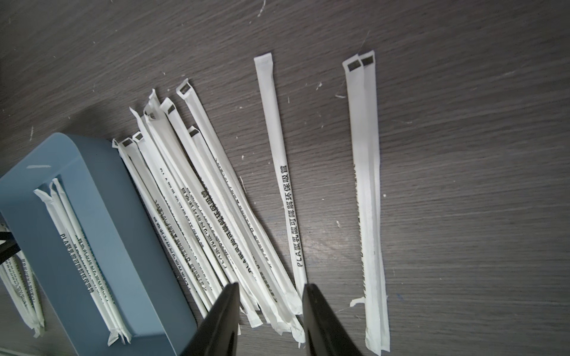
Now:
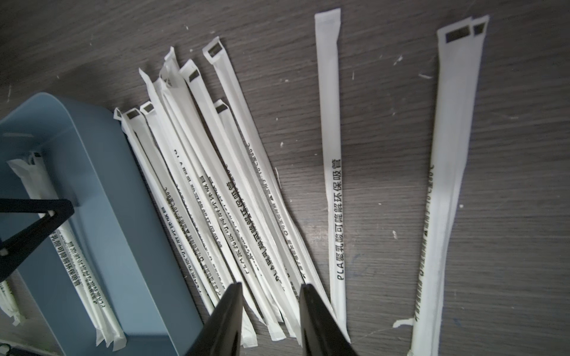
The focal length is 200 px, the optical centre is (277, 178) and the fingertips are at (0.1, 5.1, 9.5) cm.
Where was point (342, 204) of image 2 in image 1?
[293, 201]
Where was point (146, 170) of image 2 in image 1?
[139, 187]
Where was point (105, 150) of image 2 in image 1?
[106, 173]
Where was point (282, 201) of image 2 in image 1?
[247, 203]
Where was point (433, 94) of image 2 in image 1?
[347, 109]
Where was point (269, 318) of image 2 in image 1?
[247, 307]
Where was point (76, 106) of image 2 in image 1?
[83, 140]
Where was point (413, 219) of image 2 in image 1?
[350, 210]
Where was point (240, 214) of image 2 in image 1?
[214, 216]
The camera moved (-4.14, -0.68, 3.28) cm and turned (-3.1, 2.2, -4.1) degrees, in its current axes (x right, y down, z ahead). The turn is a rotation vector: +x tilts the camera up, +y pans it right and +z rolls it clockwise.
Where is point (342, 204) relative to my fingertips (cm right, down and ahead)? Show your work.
In image 1: (293, 201)
Lens distortion: small
Without the rotation = (293, 201) rotated by (3.1, -2.2, 4.1) degrees = (284, 191)
Shift in x = 284 − 342 = -58 px
Pixels from centre = 284 − 277 = 7 px
Depth = (focal length × move right − pixels from centre × move ahead) ÷ shift = (200 × (-4.14) − 7 × 3.28) ÷ (-58) = (-828 − 22.96) ÷ (-58) = -850.96 ÷ (-58) = 14.7 cm
Right of the camera ≈ 4.8 cm
Down from the camera ≈ 1.7 cm
From the fingertips = (right, down, depth) − fingertips = (4.8, 1.7, 14.7) − (0.1, 5.1, 9.5) = (4.7, -3.4, 5.2) cm
Between the fingers? no
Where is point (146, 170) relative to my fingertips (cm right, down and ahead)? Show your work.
In image 1: (139, 187)
Lens distortion: small
Without the rotation = (139, 187) rotated by (3.1, -2.2, 4.1) degrees = (127, 166)
Shift in x = 127 − 146 = -19 px
Pixels from centre = 127 − 277 = -150 px
Depth = (focal length × move right − pixels from centre × move ahead) ÷ shift = (200 × (-4.14) − (-150) × 3.28) ÷ (-19) = (-828 − (-492)) ÷ (-19) = -336 ÷ (-19) = 17.7 cm
Right of the camera = (x − centre x) × depth ÷ focal length = (146 − 277) × 17.7 ÷ 200 = -11.6 cm
Down from the camera = (y − centre y) × depth ÷ focal length = (170 − 178) × 17.7 ÷ 200 = -0.7 cm
From the fingertips = (right, down, depth) − fingertips = (-11.6, -0.7, 17.7) − (0.1, 5.1, 9.5) = (-11.7, -5.8, 8.2) cm
Between the fingers? no
